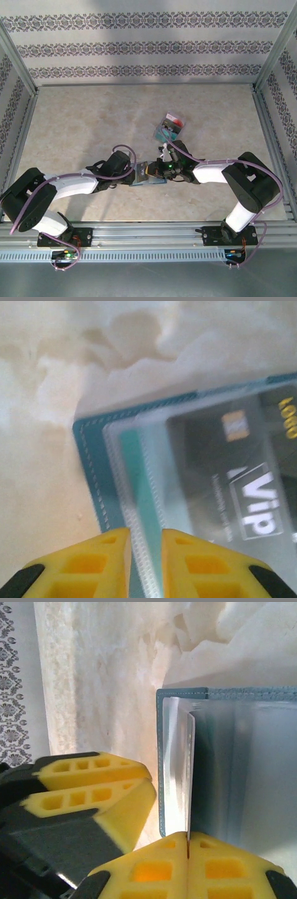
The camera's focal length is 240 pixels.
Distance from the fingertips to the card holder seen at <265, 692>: 2.6 inches.
